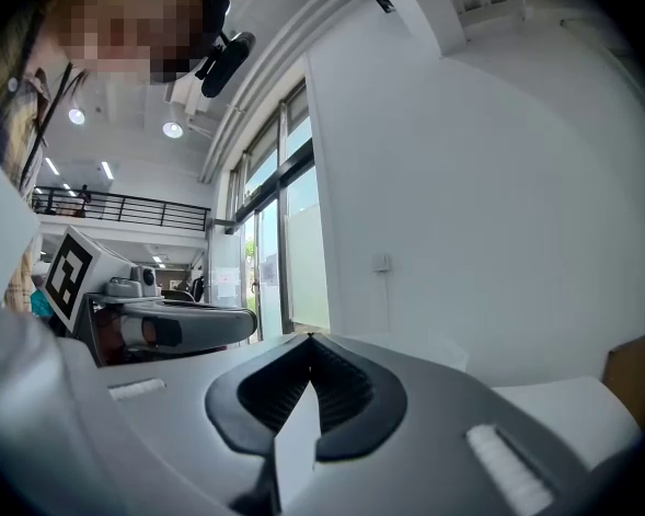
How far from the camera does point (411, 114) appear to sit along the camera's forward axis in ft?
2.29

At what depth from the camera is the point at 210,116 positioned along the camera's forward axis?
9.323 ft

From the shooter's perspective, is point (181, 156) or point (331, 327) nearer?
point (331, 327)

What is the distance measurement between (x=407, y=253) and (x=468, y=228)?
288mm

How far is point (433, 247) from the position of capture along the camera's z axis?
667 millimetres

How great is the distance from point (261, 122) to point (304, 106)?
4.602 feet

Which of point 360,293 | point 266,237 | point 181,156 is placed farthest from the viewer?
point 181,156

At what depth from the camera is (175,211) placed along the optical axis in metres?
3.60

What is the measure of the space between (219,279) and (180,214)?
2926 millimetres

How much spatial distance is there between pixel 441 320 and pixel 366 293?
0.39 metres

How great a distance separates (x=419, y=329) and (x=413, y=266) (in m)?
0.29

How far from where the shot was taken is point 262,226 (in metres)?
2.42

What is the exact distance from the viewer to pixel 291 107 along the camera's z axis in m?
2.23

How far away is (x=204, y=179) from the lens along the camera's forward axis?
4.17 metres

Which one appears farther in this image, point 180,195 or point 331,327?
point 180,195

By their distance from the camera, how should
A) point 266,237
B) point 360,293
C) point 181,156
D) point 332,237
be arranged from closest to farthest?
1. point 360,293
2. point 332,237
3. point 266,237
4. point 181,156

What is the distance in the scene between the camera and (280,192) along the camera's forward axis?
201.5cm

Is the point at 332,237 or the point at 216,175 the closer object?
the point at 332,237

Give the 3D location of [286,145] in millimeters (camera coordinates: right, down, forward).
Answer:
(-523, -1674, 2129)

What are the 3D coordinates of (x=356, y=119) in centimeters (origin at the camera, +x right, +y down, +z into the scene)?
(25.0, -96.5, 94.9)

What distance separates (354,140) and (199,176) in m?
5.31

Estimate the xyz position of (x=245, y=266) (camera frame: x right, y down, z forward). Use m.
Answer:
(-1.449, 0.173, 2.954)

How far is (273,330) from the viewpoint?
209.8 cm
